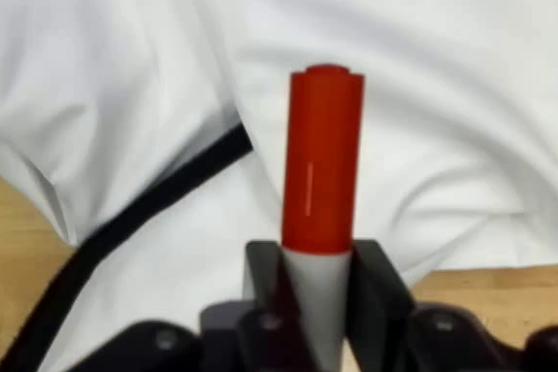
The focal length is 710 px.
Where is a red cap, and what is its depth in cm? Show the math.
Position in the image: (326, 87)
Opposite edges: (314, 252), (328, 65)
Size in pixels = √((328 - 314)² + (252 - 65)²) = 188 px
Actual size ≈ 4.0 cm
Depth = focal length × actual size / size in pixels = 710 × 4.0 / 188 = 15.1 cm
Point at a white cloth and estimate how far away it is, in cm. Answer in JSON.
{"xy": [97, 5], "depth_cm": 32.8}
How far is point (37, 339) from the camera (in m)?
0.338
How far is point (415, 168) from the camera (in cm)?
31.9
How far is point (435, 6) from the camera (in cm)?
31.9
